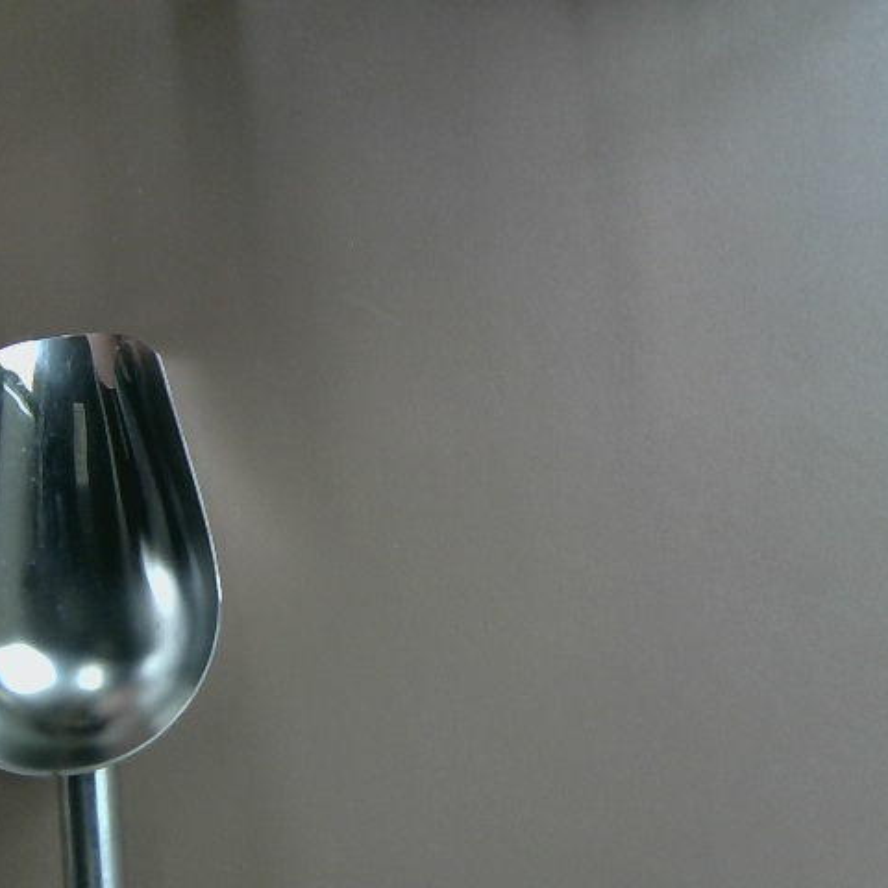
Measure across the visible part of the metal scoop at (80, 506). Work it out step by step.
Real size ≈ 14.8 cm
Edge pixels: (45, 773), (104, 335)
Size in the image = √((104 - 45)² + (773 - 335)²) = 442 px
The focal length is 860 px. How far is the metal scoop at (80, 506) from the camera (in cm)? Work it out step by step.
Distance from the camera = focal length × real size / size in the image = 860 × 14.8 / 442 = 28.8 cm
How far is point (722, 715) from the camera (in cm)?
33.7
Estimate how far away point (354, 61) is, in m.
0.33
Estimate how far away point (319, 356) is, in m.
0.32
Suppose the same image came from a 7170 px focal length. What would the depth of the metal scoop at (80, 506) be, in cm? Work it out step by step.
Distance from the camera = focal length × real size / size in the image = 7170 × 14.8 / 442 = 240.1 cm
